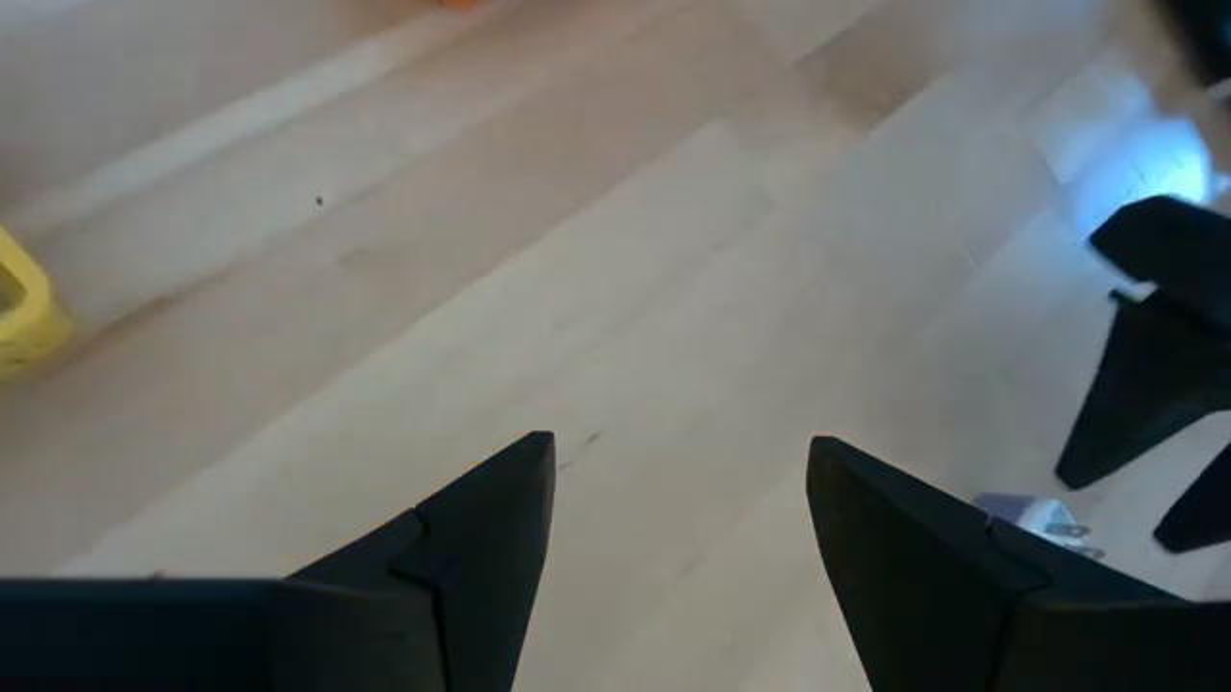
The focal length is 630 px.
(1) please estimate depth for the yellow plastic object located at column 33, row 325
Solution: 150 millimeters
